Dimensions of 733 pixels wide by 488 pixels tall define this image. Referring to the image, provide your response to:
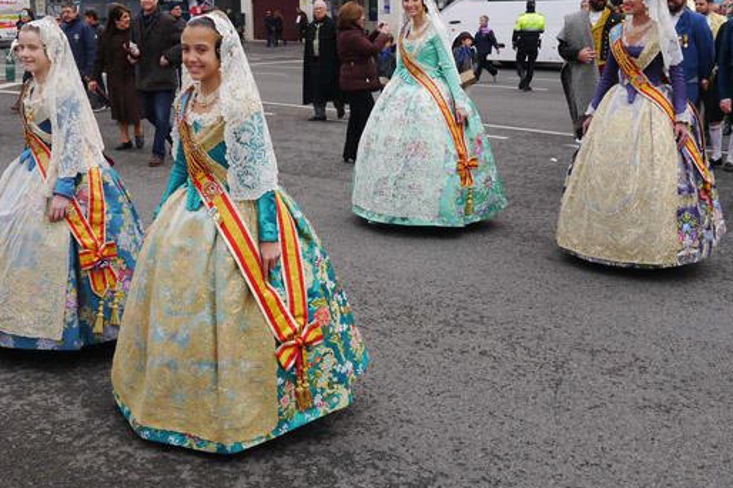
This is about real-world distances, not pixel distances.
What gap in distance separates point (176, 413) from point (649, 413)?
2.04m

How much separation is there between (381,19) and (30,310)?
118 ft

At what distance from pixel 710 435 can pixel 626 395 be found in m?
0.47

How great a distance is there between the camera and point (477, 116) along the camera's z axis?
7603mm

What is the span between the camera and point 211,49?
12.5 ft

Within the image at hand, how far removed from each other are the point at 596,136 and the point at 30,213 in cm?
362

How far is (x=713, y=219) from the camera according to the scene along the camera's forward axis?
6.36m

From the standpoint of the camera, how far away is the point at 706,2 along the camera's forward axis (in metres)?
11.8

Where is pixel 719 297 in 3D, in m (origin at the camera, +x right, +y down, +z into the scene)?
(2.13, 0.32, 5.85)

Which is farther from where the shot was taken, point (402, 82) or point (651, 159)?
point (402, 82)

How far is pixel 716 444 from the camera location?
394 cm

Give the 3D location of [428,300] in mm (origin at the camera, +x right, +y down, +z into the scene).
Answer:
(373, 339, 5784)

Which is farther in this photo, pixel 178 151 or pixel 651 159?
pixel 651 159

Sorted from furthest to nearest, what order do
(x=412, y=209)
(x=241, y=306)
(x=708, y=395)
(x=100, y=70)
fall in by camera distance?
(x=100, y=70)
(x=412, y=209)
(x=708, y=395)
(x=241, y=306)

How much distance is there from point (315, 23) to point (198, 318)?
11052 mm

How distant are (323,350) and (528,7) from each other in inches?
925

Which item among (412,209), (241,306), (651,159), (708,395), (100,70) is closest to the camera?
(241,306)

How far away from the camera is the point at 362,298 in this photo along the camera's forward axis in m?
5.82

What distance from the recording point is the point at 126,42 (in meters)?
11.6

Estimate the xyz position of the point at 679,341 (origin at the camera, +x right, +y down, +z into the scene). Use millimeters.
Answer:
(1649, 513, 5108)

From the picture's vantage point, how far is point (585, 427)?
13.4 ft

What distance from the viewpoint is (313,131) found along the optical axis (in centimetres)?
1303

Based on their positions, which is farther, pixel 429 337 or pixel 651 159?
pixel 651 159
